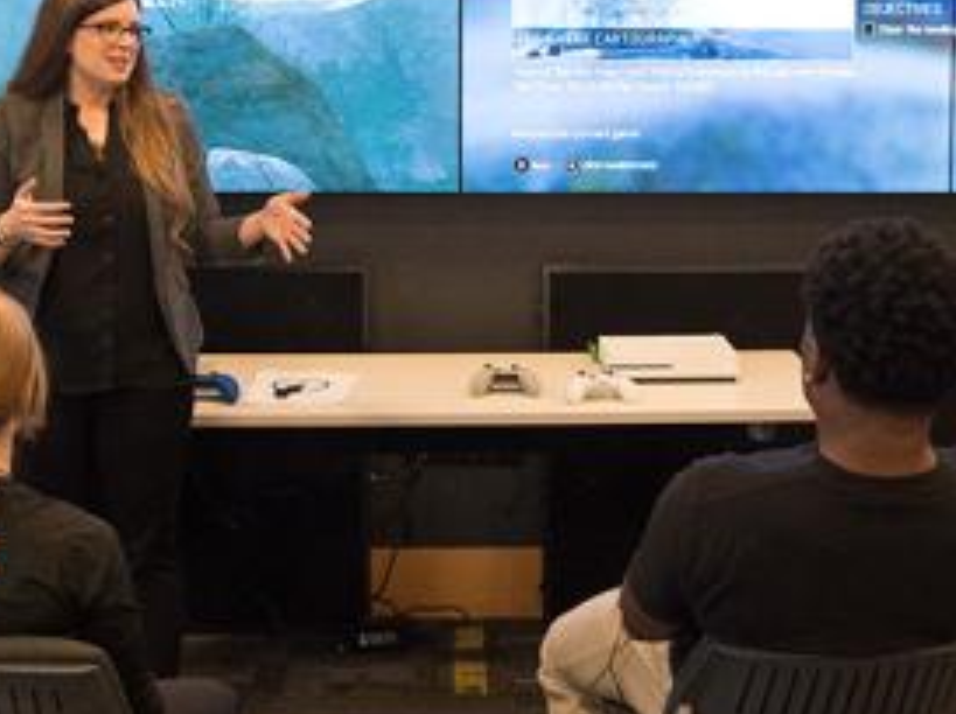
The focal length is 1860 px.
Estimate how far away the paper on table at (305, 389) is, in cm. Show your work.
Endpoints: (242, 387), (352, 388)
True span: about 23.4 cm
Span in the image = sqrt((352 - 242)^2 + (388 - 387)^2) = 110 px
Depth = focal length * true span / span in the image = 1860 * 23.4 / 110 = 395.7 cm
